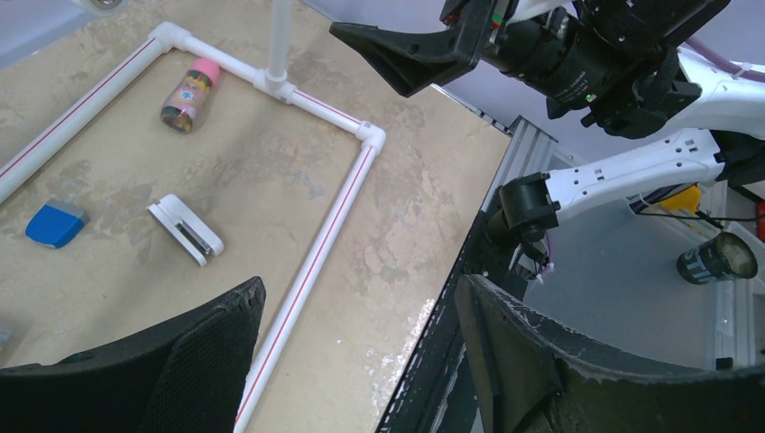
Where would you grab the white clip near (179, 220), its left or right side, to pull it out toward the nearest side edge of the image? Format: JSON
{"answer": "left"}
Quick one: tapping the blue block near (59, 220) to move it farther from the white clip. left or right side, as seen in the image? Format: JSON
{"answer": "right"}
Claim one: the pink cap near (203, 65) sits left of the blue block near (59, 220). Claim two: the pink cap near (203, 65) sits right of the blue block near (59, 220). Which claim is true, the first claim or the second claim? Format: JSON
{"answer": "the second claim"}
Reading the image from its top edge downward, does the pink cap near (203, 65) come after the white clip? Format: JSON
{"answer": "no"}
